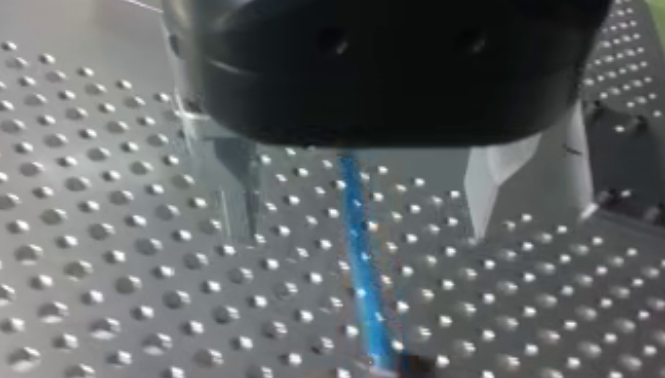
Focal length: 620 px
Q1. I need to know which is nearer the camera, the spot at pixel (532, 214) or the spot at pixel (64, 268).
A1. the spot at pixel (64, 268)

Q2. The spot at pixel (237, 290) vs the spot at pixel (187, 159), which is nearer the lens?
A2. the spot at pixel (237, 290)

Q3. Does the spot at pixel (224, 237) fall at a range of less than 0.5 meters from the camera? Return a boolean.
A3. true

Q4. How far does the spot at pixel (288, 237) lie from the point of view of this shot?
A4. roughly 0.280 meters

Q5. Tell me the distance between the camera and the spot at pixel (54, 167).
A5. roughly 0.272 meters

